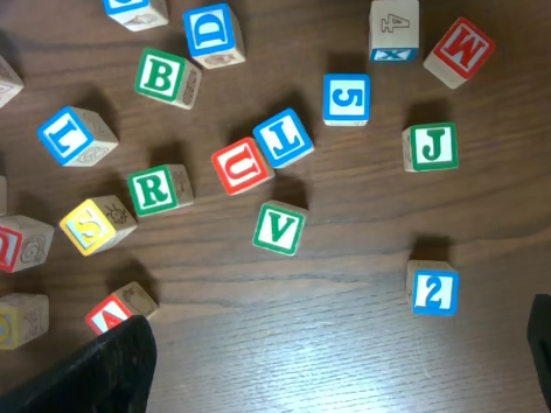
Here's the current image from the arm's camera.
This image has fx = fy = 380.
Along the approach vector, what's the offset from the TCP to the blue-faced cube located at 137,9?
Answer: ~20.3cm
Is the yellow block located at 88,226 at a distance of less than 17cm from the tips of the gripper fingers? Answer yes or no.
Answer: No
For alignment with the blue-faced cube located at 137,9, would you move the gripper left or right?
Answer: Left
